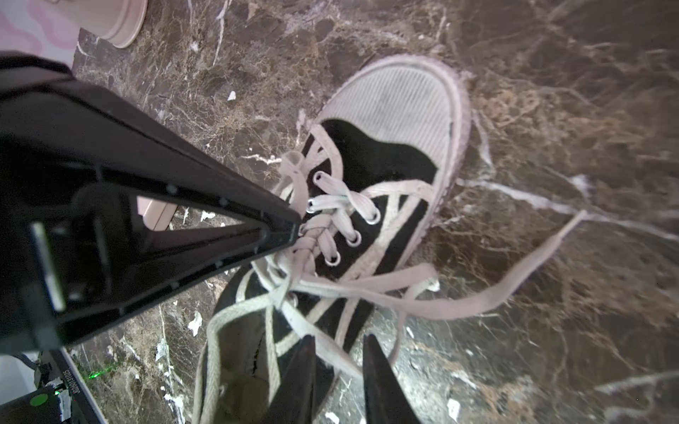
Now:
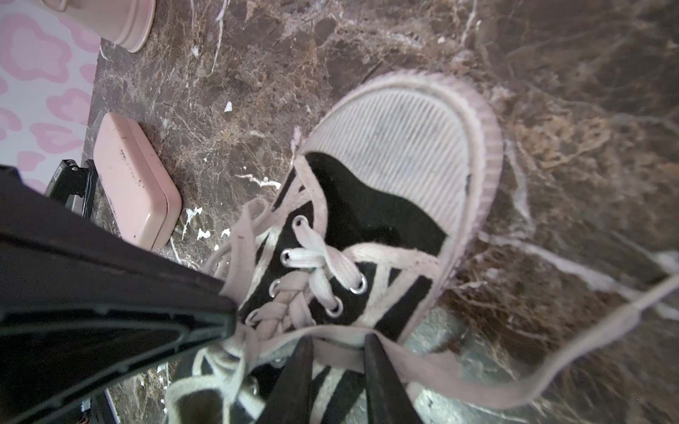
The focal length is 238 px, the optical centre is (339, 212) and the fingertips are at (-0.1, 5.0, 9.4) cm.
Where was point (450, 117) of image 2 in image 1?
[436, 83]
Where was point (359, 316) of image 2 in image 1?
[375, 240]
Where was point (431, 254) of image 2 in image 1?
[427, 182]
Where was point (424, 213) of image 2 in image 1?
[421, 152]
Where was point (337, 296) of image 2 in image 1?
[356, 229]
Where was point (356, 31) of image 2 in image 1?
[352, 30]
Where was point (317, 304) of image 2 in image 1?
[340, 236]
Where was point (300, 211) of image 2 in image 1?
[319, 167]
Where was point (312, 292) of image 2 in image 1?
[336, 227]
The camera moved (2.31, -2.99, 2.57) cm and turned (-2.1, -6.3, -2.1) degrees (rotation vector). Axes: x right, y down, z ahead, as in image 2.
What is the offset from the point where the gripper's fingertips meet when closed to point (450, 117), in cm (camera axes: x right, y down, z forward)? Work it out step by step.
In image 1: (436, 83)
Lens distortion: small, but non-square pixels can throw off triangulation
Depth by eye ≈ 8.0 cm
Right of the camera ≈ 3.8 cm
Down from the camera ≈ -3.0 cm
From the fingertips = (right, down, depth) − fingertips = (3.8, -3.0, 8.0) − (-0.1, 5.0, 9.4) = (3.9, -8.0, -1.4) cm
If I closed now, would that point be between the fingertips? no
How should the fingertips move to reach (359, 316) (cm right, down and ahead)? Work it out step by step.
In image 1: (375, 240)
Lens distortion: small
Corrected for the turn = (375, 240) rotated by (2.1, 6.3, 2.1) degrees = (401, 234)
Shift in y = 234 − 316 = -82 px
Pixels from centre = 234 − 212 = 22 px
Depth = (focal length × move down − pixels from centre × move ahead) / shift = (238 × (-2.99) − 22 × 2.57) / (-82) = (-711.62 − 56.54) / (-82) = -768.16 / (-82) = 9.4 cm
Right of the camera ≈ 0.8 cm
Down from the camera ≈ 3.8 cm
From the fingertips = (right, down, depth) − fingertips = (0.8, 3.8, 9.4) − (-0.1, 5.0, 9.4) = (0.9, -1.2, 0.0) cm
If I closed now, would that point be between the fingertips? maybe
